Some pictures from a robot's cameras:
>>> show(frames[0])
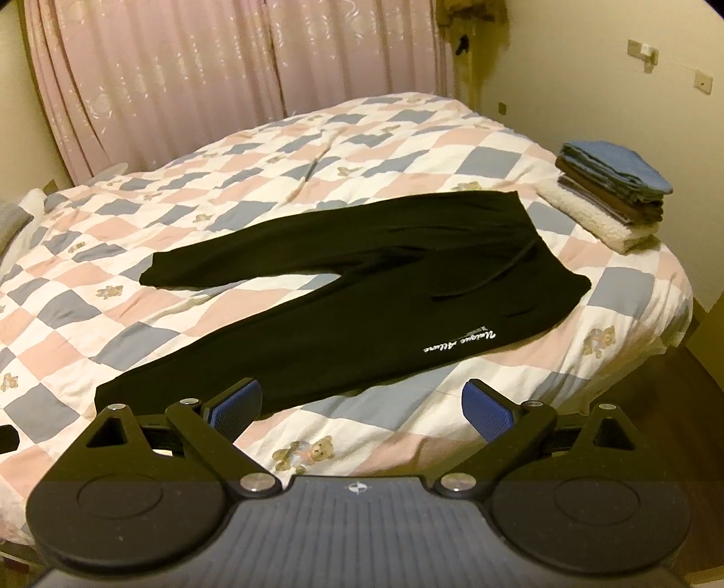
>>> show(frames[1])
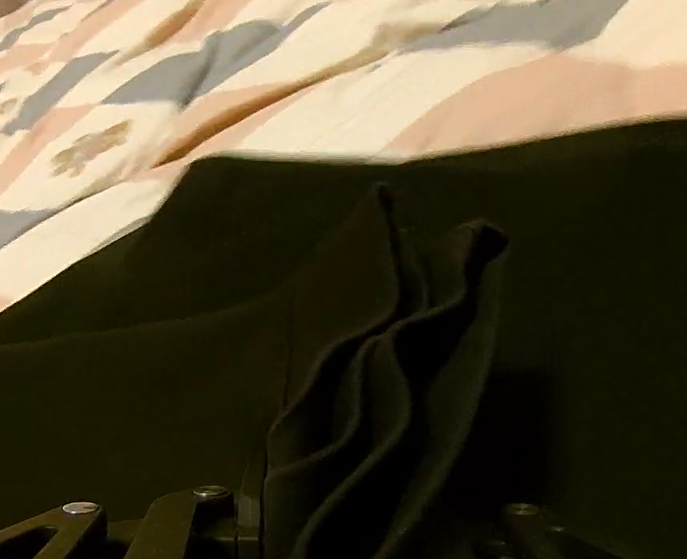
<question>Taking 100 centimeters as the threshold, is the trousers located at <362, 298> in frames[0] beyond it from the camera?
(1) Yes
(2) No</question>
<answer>2</answer>
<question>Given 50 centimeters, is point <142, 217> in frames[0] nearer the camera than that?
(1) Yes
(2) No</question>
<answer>2</answer>
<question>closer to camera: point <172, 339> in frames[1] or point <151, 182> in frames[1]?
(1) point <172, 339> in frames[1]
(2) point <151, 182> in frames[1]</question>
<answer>1</answer>
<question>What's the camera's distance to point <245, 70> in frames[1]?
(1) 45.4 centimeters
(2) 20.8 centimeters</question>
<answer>1</answer>
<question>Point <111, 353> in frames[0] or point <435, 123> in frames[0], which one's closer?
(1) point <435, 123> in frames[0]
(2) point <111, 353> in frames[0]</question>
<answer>2</answer>
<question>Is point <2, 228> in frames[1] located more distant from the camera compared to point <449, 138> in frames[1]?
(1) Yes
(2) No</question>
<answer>1</answer>
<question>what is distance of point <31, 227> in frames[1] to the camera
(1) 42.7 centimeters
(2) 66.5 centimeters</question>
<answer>1</answer>
